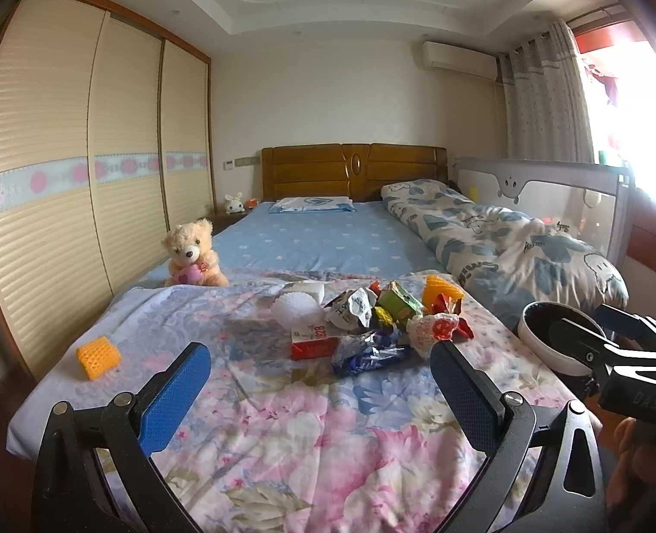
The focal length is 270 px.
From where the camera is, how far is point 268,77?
2.105m

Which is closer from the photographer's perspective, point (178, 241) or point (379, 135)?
point (178, 241)

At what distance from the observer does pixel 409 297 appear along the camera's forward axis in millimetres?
422

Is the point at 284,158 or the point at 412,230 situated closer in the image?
the point at 412,230

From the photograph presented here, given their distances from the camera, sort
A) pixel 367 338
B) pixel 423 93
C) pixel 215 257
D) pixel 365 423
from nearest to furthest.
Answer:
1. pixel 365 423
2. pixel 367 338
3. pixel 215 257
4. pixel 423 93

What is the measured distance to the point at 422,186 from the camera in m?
2.061

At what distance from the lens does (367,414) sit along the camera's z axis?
0.259 meters

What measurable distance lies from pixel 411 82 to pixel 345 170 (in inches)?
45.36

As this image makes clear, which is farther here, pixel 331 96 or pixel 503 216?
pixel 331 96

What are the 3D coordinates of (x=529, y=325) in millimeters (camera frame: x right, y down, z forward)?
(395, 114, 401)

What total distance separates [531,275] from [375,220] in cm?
120.2

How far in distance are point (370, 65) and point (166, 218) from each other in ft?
7.569

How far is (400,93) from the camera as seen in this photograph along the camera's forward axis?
207.9 centimetres

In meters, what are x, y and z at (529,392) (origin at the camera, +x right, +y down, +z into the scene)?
(0.258, 0.160, 0.237)

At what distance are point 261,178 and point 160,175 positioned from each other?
1016 millimetres

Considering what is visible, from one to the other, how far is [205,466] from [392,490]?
0.582 feet

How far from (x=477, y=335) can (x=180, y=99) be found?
2.566 meters

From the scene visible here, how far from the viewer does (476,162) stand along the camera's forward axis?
1.718 metres

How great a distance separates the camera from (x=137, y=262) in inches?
58.27

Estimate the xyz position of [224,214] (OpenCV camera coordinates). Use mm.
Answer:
(-976, -496, 2357)

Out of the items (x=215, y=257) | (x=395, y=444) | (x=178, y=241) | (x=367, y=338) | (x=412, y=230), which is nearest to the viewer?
(x=395, y=444)

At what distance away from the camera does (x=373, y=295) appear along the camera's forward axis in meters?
0.376

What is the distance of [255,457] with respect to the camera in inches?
8.03
